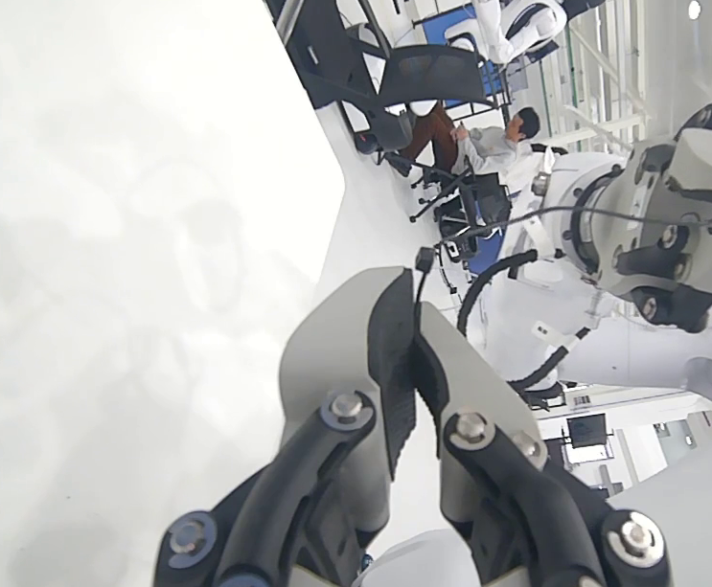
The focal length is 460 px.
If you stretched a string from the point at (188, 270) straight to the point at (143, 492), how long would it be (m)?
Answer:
0.157 m
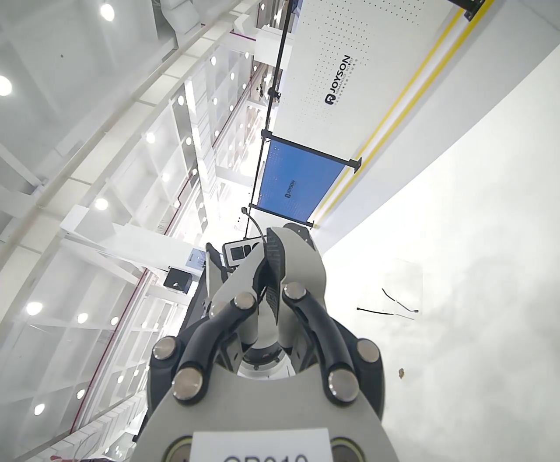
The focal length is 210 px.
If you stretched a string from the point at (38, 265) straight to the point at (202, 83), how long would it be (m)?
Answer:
5.014 m
